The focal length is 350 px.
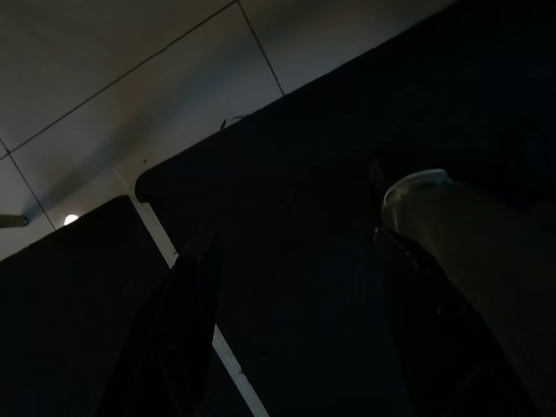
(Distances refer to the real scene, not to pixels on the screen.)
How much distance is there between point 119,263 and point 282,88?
16.97 inches

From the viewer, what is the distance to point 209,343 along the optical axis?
87mm

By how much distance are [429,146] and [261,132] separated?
0.871ft

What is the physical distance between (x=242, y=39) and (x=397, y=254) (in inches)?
21.96

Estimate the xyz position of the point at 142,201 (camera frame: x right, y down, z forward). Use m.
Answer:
(-0.241, -0.013, 0.616)

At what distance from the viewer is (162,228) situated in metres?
0.618

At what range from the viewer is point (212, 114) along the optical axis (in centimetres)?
57.8

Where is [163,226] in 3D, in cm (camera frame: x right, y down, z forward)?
(-20.3, 3.0, 61.6)

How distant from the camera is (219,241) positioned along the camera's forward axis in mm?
98

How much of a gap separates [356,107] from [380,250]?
48.7 centimetres

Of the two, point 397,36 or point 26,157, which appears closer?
point 397,36

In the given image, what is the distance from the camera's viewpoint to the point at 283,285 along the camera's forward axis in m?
0.613

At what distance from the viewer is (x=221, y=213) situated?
59.8cm

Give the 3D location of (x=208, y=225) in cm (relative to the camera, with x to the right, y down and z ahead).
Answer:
(-12.0, 2.8, 60.3)

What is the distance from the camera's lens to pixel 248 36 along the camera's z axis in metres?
0.560

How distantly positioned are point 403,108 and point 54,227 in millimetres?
658

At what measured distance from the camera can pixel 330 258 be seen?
59.2 cm

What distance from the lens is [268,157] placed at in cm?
57.6

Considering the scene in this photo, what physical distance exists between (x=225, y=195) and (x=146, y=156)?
0.155m

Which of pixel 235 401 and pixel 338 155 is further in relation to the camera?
pixel 235 401
